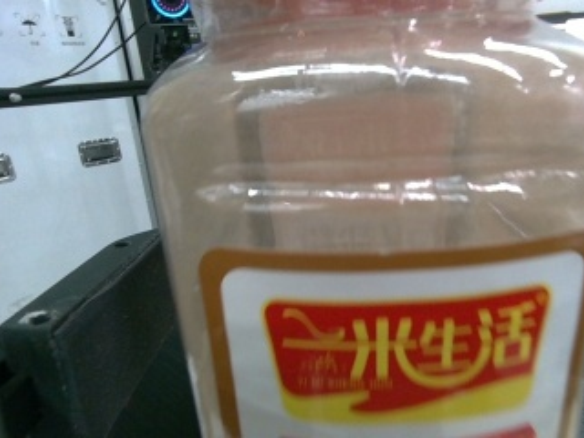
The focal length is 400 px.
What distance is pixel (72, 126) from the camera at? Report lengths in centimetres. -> around 168.9 cm
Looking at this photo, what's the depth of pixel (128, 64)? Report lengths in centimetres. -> around 177.4 cm
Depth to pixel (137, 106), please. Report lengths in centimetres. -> around 182.5 cm
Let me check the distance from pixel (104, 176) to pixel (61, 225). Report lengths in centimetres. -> around 26.6 cm
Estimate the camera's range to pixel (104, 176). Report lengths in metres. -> around 1.794 m
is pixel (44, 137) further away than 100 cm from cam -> yep
